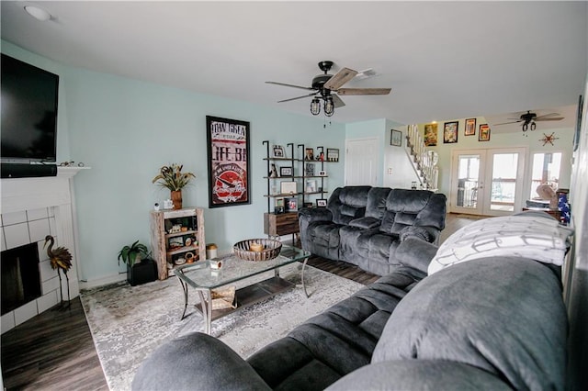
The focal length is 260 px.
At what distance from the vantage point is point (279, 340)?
1.19m

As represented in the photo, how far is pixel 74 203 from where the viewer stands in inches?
108

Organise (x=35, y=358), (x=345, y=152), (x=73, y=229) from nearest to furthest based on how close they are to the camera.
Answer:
1. (x=35, y=358)
2. (x=73, y=229)
3. (x=345, y=152)

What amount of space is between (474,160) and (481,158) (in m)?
0.19

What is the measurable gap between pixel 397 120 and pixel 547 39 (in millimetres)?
3359

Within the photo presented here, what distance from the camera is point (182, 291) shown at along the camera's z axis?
2.81 meters

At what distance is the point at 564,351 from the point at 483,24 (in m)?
2.32

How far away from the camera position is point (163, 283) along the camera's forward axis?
9.80ft

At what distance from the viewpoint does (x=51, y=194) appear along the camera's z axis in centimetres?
245

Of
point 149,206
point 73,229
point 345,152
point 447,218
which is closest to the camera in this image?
point 73,229

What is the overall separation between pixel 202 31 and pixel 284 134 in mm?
2716

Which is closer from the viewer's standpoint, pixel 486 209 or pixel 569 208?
pixel 569 208

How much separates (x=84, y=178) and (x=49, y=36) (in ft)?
4.44

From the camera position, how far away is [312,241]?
3836 mm

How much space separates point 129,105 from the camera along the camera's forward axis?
3.07 metres

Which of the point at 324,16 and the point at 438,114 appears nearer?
the point at 324,16

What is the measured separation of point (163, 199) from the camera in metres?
3.39

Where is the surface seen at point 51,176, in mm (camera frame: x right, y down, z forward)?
(-2246, -175, 2387)

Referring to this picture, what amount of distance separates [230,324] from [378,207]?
2459 mm

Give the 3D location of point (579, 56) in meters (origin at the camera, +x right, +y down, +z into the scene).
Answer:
(2.73, -1.33, 2.46)

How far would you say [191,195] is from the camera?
3637 millimetres

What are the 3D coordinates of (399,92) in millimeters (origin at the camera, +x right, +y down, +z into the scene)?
(1469, -1444, 3594)

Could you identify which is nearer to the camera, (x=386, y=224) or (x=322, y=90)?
(x=322, y=90)
